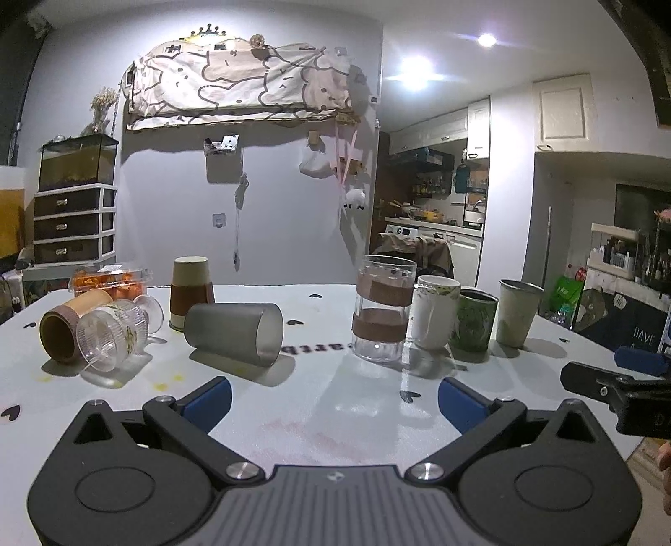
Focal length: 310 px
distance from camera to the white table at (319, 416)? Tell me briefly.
I'd say 28.1cm.
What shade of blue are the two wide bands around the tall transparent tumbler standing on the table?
The bands around the tall transparent tumbler are brown rather than blue.
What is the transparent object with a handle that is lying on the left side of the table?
It is a clear mug with a printed pattern.
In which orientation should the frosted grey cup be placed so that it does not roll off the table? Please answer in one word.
Upright
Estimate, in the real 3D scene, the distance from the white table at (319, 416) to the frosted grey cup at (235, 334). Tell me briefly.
It comes to 12.9cm.
